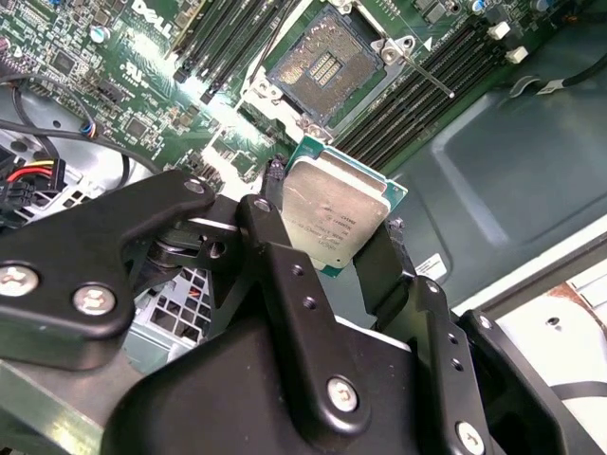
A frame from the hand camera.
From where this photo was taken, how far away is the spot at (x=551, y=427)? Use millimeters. Somewhere near 85 mm.
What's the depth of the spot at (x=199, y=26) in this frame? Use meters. Its depth is about 0.230 m.
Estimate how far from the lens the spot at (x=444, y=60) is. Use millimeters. Maybe 241 mm.
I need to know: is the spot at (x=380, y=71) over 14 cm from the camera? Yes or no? yes
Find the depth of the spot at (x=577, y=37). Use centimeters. Its depth is about 21.6 cm.
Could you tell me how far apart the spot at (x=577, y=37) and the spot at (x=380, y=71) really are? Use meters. Estimated: 0.112 m.
